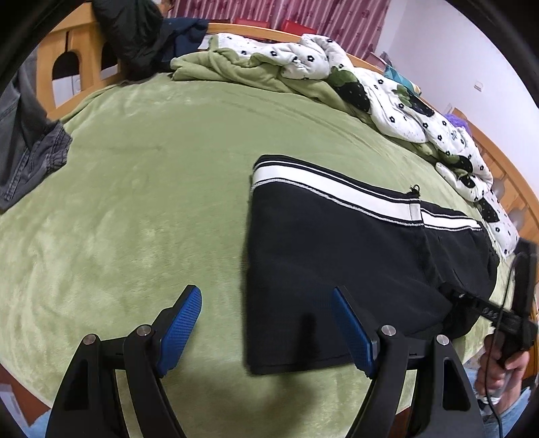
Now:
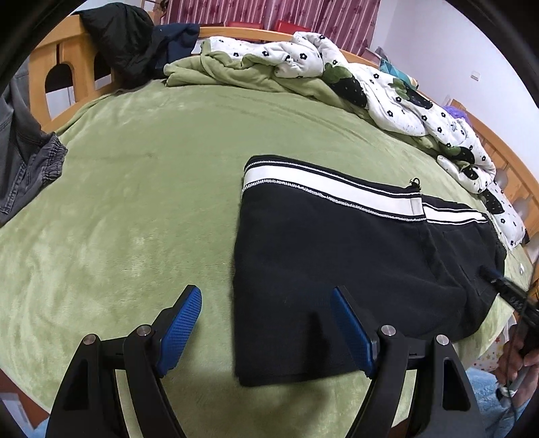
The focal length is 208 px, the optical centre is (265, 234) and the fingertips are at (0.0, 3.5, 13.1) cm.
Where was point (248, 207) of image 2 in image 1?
[259, 204]
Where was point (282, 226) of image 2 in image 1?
[291, 224]
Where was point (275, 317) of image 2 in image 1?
[285, 309]
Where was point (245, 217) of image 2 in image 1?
[255, 214]
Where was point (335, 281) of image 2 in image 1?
[337, 280]
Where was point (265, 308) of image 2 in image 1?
[276, 300]
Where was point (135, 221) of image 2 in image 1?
[145, 213]
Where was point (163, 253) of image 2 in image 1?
[174, 246]
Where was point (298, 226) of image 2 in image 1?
[306, 224]
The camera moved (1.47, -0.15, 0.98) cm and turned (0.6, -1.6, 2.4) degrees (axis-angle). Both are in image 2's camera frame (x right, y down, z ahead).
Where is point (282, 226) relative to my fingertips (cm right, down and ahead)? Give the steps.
Match in image 1: (291, 224)
Lens distortion: small
Corrected for the turn = (291, 224) rotated by (-0.6, 1.6, -2.4) degrees = (297, 225)
Shift in x = 297 - 282 = 15 px
Pixels from centre = 297 - 265 = 32 px
Depth = (focal length * move right - pixels from centre * move ahead) / shift = (208 * 1.47 - 32 * 0.98) / 15 = (305.76 - 31.36) / 15 = 274.4 / 15 = 18.3 cm
Right of the camera = (x - centre x) * depth / focal length = (282 - 265) * 18.3 / 208 = 1.5 cm
Down from the camera = (y - centre y) * depth / focal length = (226 - 234) * 18.3 / 208 = -0.7 cm
Offset = (right, down, depth) - fingertips = (1.5, -0.7, 18.3) - (0.0, 3.5, 13.1) = (1.5, -4.2, 5.2) cm
Between the fingers? no
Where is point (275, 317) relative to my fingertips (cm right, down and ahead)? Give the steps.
Match in image 1: (285, 309)
Lens distortion: small
Corrected for the turn = (285, 309) rotated by (-0.6, 1.6, -2.4) degrees = (294, 311)
Shift in x = 294 - 275 = 19 px
Pixels from centre = 294 - 265 = 29 px
Depth = (focal length * move right - pixels from centre * move ahead) / shift = (208 * 1.47 - 29 * 0.98) / 19 = (305.76 - 28.42) / 19 = 277.34 / 19 = 14.6 cm
Right of the camera ≈ 0.7 cm
Down from the camera ≈ 6.2 cm
Offset = (right, down, depth) - fingertips = (0.7, 6.2, 14.6) - (0.0, 3.5, 13.1) = (0.7, 2.7, 1.5) cm
Between the fingers? no
